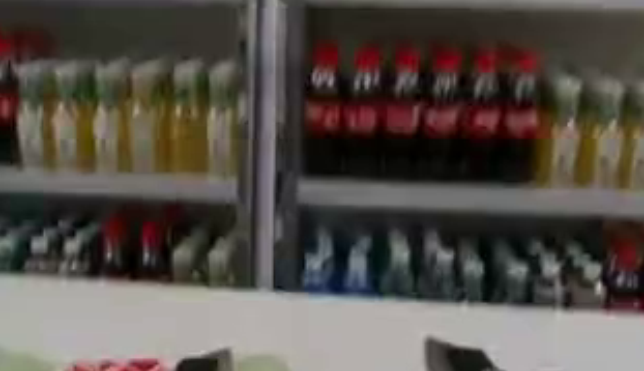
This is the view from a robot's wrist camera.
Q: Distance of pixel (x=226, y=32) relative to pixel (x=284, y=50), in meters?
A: Approximately 0.186 meters
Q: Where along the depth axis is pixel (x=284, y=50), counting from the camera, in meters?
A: Approximately 1.137 meters
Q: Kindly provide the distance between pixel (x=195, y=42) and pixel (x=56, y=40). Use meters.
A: Approximately 0.260 meters
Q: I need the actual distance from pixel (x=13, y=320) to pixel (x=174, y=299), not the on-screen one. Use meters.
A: Approximately 0.105 meters
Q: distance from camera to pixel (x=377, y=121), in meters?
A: Approximately 1.072 meters
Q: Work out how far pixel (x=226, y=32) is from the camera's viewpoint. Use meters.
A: Approximately 1.271 meters
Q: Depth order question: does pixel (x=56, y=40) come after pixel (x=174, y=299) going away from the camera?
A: Yes
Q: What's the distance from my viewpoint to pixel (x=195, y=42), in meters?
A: Approximately 1.274 meters
